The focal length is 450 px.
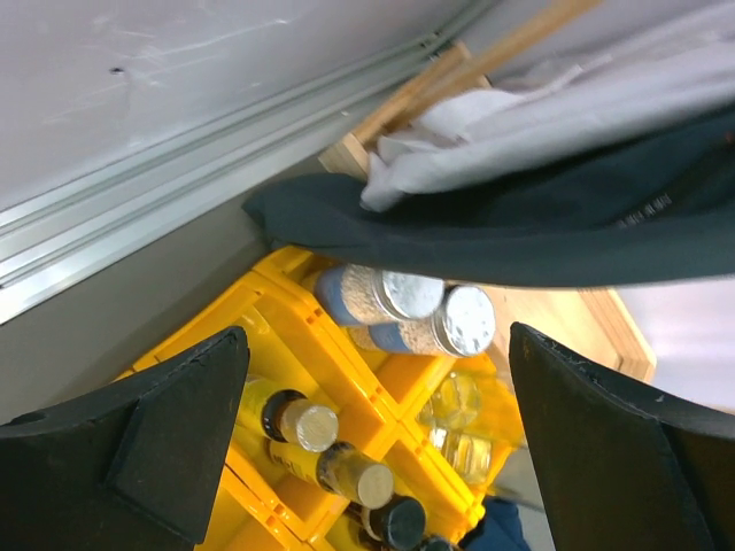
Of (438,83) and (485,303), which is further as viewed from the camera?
(438,83)

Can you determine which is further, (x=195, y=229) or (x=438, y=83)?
(x=438, y=83)

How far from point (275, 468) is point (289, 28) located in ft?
1.234

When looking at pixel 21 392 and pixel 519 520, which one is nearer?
pixel 21 392

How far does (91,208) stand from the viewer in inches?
14.99

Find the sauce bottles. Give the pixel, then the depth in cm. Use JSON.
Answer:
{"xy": [293, 419], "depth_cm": 27.1}

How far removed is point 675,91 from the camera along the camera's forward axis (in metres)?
0.209

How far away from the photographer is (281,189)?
15.17 inches

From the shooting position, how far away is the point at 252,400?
1.068 feet

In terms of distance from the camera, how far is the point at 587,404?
90 millimetres

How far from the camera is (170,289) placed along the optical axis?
38.0cm

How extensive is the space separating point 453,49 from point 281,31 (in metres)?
0.261

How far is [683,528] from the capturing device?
65mm

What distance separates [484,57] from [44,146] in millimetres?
346

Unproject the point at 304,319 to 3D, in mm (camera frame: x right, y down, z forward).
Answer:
(-54, 34, 356)

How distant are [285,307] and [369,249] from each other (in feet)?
0.378

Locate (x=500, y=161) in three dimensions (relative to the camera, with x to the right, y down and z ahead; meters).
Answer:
(0.082, -0.075, 0.291)

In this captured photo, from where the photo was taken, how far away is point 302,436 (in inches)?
10.44
